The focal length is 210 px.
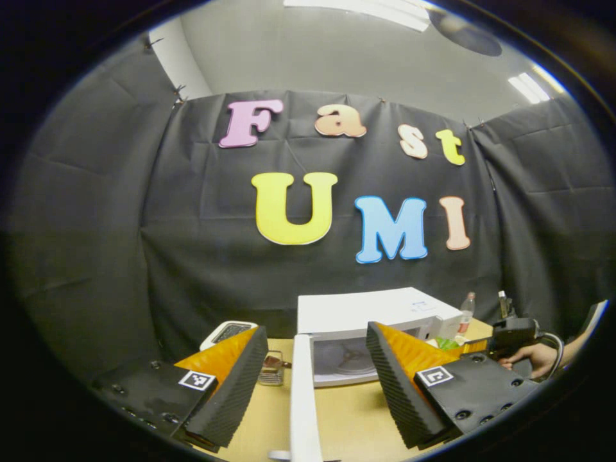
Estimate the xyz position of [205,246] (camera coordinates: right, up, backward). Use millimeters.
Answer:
(-405, -66, -738)

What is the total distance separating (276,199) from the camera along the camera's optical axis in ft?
2.642

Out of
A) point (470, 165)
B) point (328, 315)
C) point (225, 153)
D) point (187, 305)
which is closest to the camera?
point (328, 315)

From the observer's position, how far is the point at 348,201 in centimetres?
85.6

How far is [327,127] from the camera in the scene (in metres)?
0.883

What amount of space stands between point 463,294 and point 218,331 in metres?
1.146

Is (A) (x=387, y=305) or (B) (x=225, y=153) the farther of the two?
(B) (x=225, y=153)

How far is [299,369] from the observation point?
10.59 inches

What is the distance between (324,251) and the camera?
0.821 m

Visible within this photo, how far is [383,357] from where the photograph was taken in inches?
3.54

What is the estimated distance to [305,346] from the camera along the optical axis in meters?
0.348

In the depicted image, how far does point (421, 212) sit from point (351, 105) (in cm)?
74.0

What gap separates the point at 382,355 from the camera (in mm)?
92

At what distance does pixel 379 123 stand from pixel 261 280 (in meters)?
1.029

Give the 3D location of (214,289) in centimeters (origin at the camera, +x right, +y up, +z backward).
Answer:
(-37.5, -26.1, -73.1)

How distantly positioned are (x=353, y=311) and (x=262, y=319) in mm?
425

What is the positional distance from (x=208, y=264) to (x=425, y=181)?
42.89 inches

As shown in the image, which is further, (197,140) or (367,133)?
(367,133)

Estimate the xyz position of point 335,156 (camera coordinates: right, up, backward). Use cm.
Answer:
(12.5, 38.5, -86.8)

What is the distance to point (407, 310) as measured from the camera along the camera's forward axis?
0.472 m

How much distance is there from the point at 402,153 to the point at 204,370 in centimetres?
110.3

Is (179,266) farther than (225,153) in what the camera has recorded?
No

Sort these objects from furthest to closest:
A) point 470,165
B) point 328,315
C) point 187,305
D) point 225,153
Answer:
1. point 470,165
2. point 225,153
3. point 187,305
4. point 328,315
